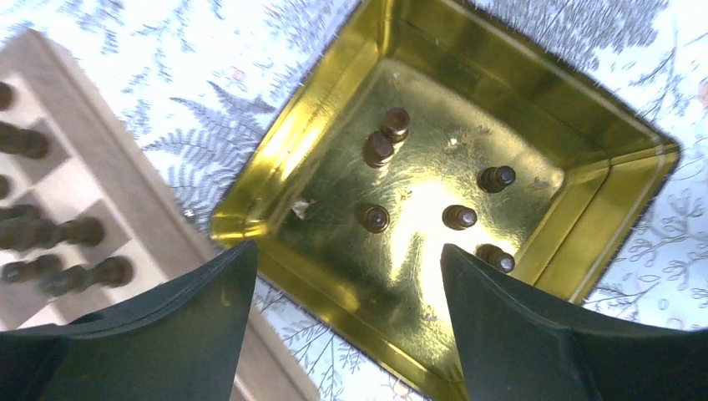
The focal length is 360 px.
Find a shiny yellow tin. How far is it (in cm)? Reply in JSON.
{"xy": [503, 108], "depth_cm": 21.9}
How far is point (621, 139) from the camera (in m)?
0.190
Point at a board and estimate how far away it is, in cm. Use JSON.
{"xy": [94, 179], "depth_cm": 20.9}
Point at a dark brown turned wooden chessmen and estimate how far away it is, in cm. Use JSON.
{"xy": [111, 273], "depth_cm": 19.1}
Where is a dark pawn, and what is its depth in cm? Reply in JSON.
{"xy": [21, 271], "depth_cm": 18.4}
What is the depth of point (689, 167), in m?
0.217
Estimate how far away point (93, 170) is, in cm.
20.9
